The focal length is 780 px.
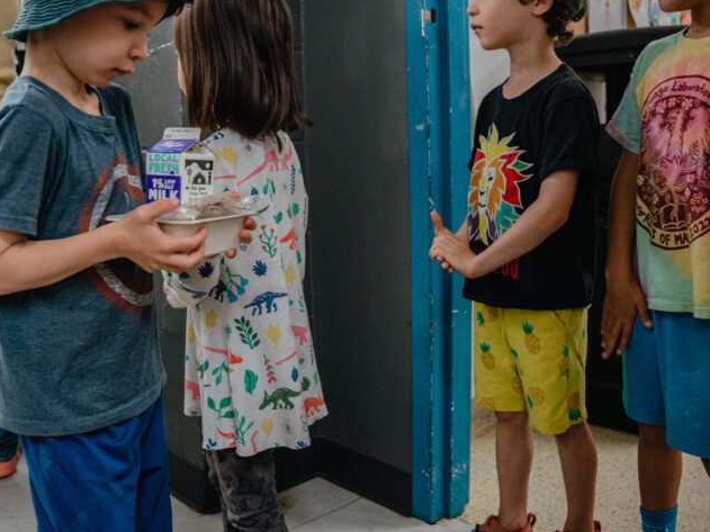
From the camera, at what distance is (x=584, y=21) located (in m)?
2.71

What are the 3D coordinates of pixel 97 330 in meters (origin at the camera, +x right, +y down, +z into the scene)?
(-0.35, 0.09, 1.04)

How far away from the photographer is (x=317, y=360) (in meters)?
2.10

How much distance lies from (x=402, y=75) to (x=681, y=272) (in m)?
0.76

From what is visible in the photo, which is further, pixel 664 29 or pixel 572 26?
pixel 664 29

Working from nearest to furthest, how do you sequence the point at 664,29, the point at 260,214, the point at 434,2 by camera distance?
the point at 260,214 → the point at 434,2 → the point at 664,29

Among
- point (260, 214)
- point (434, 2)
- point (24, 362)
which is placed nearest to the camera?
point (24, 362)

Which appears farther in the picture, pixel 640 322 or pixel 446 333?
pixel 446 333

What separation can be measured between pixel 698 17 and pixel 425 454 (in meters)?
1.11

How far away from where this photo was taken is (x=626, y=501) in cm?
204

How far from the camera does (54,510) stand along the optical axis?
1044 millimetres

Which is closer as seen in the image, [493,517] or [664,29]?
[493,517]

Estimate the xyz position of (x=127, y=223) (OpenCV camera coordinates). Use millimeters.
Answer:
(-279, -52, 931)

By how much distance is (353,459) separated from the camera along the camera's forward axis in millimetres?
2067

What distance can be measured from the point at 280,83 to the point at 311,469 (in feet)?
3.78

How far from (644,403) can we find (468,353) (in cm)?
50

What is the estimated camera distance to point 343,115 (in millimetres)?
1943

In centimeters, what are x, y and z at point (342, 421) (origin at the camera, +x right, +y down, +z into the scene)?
(-4, 41, 208)

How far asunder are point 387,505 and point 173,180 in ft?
4.21

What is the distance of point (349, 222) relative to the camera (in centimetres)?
198

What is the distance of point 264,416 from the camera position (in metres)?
1.39

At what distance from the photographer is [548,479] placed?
7.04ft

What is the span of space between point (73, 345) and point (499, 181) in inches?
35.4
